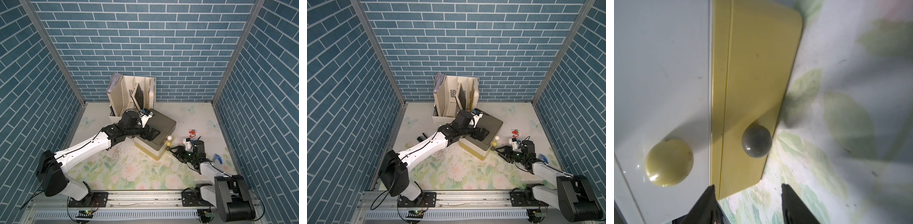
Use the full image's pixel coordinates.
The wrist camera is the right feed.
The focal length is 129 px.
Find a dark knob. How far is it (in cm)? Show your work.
Position in the image: (756, 144)
Endpoints: (750, 156), (763, 126)
Apparent size = √((763 - 750)² + (156 - 126)²) = 33 px
True size ≈ 2.8 cm
Depth = focal length · true size / apparent size = 129 · 2.8 / 33 = 10.9 cm
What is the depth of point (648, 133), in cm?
8.5
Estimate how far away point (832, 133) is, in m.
0.095
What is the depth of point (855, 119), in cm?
8.2
